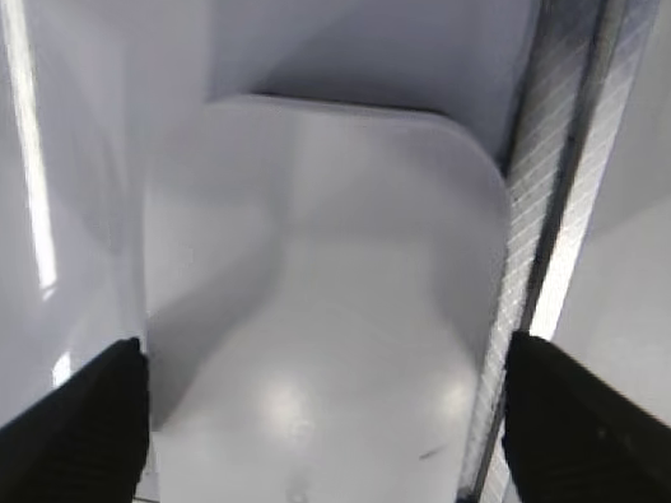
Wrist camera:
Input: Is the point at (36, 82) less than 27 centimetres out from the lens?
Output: yes
